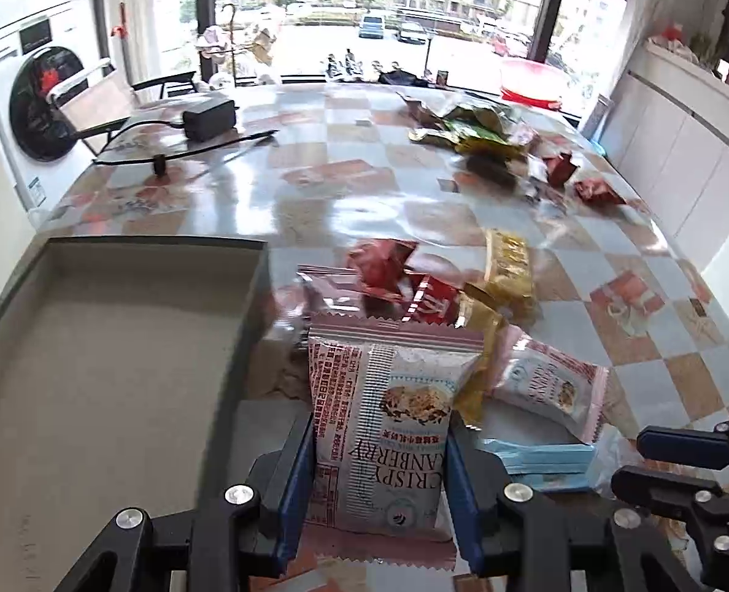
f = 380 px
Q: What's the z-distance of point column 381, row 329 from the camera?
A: 125 millimetres
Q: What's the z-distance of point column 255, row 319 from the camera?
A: 209 millimetres
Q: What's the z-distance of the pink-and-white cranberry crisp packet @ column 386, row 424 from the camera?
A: 106 millimetres
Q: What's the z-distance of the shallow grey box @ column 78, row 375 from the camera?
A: 192 millimetres
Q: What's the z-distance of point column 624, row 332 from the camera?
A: 254 millimetres
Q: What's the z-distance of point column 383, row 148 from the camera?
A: 409 millimetres
